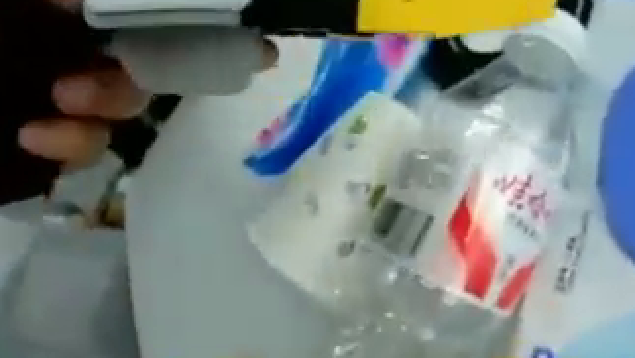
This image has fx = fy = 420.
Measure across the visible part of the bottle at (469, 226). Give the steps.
True span ≈ 6.0 cm
Edges: (378, 191), (539, 254)
Span in the image = √((539 − 378)² + (254 − 191)²) = 173 px
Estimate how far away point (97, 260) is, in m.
0.429
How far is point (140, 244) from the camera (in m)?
0.428
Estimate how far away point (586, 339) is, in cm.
12.4
